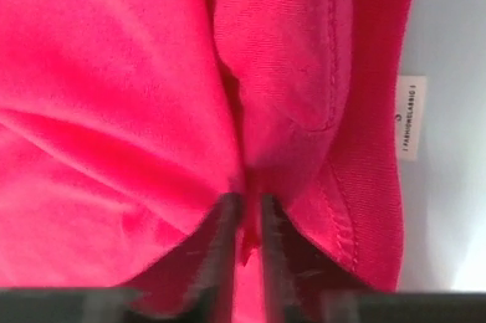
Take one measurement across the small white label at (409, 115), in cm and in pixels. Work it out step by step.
True size: about 2.5 cm
Endpoints: (407, 161), (412, 76)
Size in pixels = sqrt((412 - 407)^2 + (161 - 76)^2) = 85 px
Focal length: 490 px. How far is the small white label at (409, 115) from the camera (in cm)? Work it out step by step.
Depth = focal length * true size / size in pixels = 490 * 2.5 / 85 = 14.4 cm
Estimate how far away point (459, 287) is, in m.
0.155
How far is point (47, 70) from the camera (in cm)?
16.4
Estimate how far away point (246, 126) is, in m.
0.142
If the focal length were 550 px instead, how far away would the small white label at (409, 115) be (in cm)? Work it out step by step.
Depth = focal length * true size / size in pixels = 550 * 2.5 / 85 = 16.2 cm
